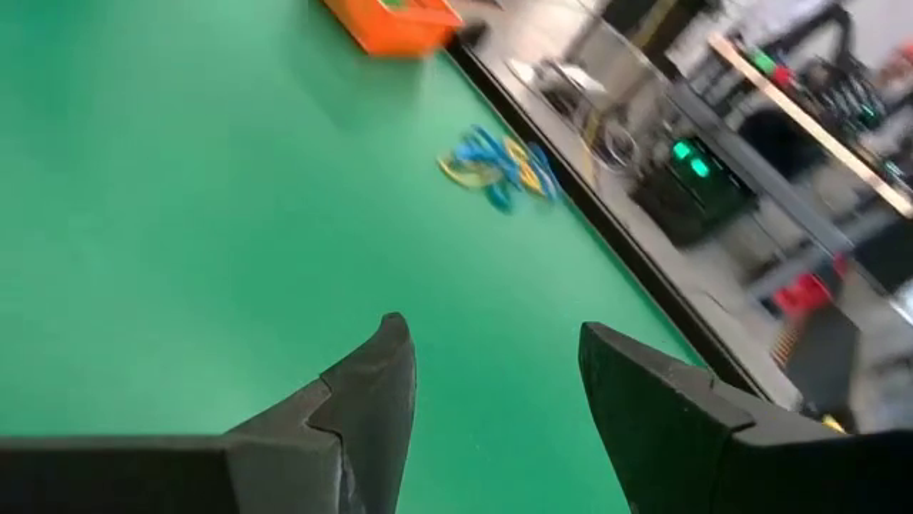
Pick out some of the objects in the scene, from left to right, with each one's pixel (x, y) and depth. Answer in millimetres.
- red object: [782, 76], 2429 mm
- red object: [808, 293], 2528 mm

